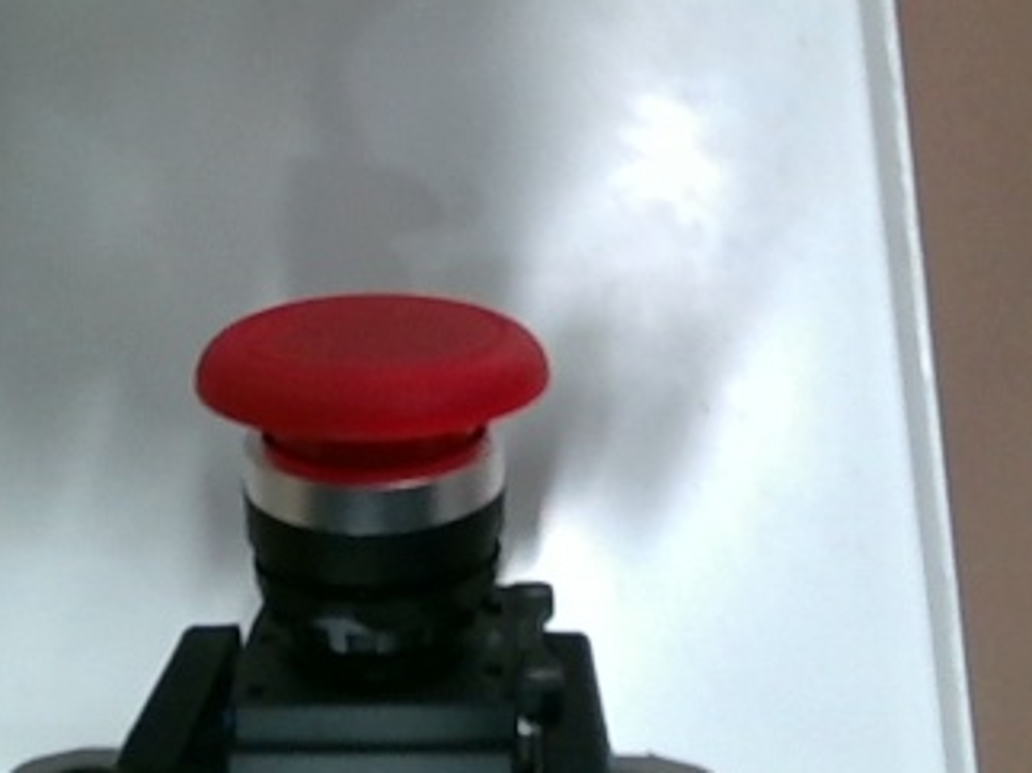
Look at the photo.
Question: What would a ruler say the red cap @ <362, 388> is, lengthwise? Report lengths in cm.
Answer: about 4.4 centimeters

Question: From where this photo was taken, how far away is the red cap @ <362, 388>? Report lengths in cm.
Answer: about 15.1 centimeters

